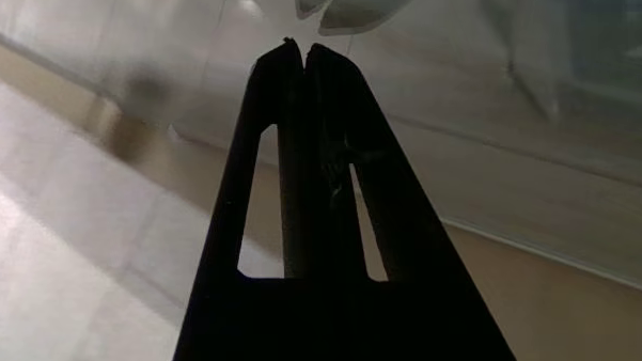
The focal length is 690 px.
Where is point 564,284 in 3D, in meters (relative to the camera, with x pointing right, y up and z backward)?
(0.107, -0.045, -0.331)

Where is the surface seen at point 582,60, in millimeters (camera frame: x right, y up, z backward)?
(112, 53, -311)

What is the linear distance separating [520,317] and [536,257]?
0.092 feet

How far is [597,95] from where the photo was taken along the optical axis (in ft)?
1.016

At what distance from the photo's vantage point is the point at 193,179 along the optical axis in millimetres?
417

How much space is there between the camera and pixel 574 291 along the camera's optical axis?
1.080ft

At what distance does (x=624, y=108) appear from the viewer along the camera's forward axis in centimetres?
30.5

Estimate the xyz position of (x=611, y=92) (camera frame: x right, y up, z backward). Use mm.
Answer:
(121, 38, -306)

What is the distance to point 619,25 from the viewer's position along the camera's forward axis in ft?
1.000

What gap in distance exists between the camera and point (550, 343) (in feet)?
1.080

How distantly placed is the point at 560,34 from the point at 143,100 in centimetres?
24.8

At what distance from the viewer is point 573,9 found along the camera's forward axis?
314 mm

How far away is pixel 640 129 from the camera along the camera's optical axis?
12.10 inches

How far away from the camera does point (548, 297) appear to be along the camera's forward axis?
0.333m
